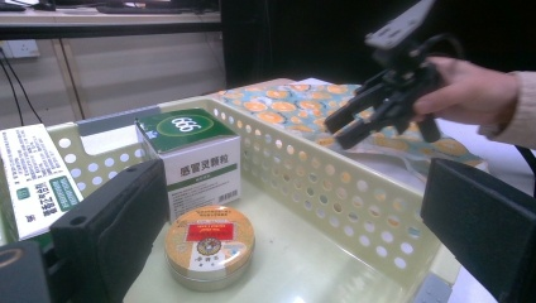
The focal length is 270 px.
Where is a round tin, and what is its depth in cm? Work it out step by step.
Pixel: (211, 236)
Endpoints: (166, 248), (253, 248)
Size in pixels = 253 - 166 = 87 px
Actual size ~ 6.7 cm
Depth = focal length * actual size / size in pixels = 270 * 6.7 / 87 = 20.8 cm
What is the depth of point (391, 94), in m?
0.327
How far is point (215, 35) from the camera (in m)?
1.758
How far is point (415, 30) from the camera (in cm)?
27.7
